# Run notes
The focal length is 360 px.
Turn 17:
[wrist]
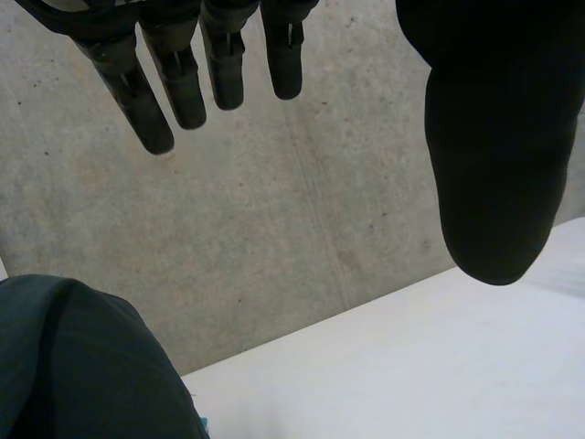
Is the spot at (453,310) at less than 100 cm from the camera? Yes.
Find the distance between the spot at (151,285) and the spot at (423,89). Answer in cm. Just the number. 69.8
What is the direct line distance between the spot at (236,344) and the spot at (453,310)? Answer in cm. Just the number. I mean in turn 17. 41.1
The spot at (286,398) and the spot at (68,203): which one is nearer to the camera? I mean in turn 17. spot at (286,398)
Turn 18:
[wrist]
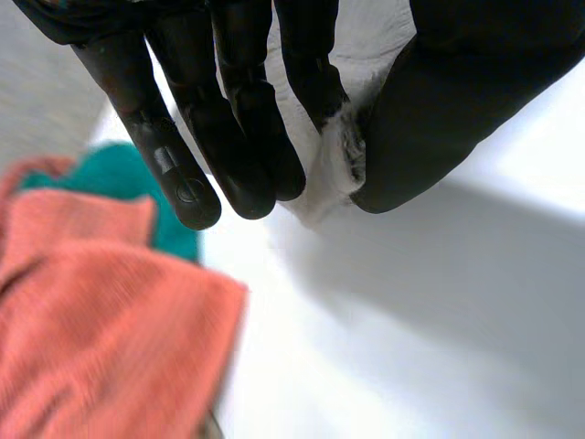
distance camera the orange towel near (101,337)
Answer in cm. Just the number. 23.9
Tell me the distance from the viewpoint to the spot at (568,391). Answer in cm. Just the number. 14.1
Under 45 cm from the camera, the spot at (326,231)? Yes.
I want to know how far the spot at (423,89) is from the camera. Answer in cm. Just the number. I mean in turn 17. 78.3
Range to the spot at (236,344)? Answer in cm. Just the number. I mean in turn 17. 71.2
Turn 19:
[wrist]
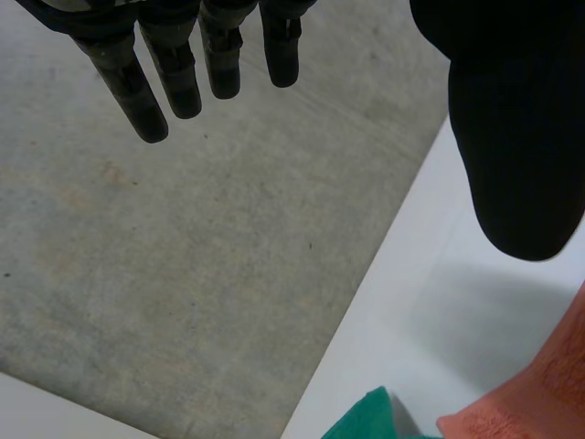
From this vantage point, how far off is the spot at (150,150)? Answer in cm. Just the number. 52.2
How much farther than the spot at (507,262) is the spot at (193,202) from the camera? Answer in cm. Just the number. 23.6
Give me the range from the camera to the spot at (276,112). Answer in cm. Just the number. 54.4
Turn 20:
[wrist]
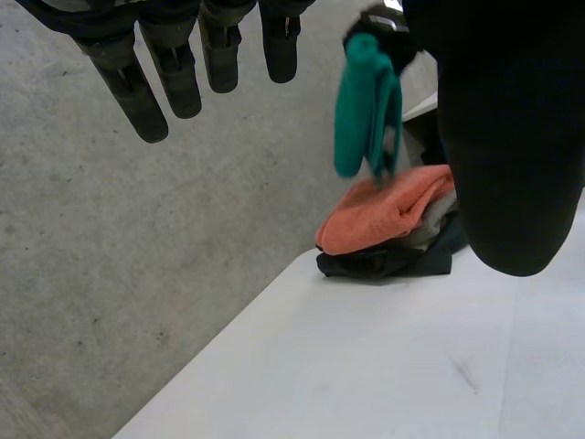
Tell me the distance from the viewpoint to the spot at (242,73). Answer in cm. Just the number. 96.2
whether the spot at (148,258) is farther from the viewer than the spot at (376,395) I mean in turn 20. Yes.
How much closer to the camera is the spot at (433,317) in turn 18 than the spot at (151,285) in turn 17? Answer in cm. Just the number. 49.8
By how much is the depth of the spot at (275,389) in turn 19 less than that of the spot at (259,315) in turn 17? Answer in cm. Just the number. 15.7
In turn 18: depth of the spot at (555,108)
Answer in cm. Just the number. 17.0
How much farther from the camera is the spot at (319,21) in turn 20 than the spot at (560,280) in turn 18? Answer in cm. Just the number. 117.0
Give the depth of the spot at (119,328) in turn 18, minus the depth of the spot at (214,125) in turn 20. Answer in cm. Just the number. -61.2
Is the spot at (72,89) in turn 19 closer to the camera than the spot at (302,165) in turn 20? Yes.
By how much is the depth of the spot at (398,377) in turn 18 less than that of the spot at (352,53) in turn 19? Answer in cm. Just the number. 38.0
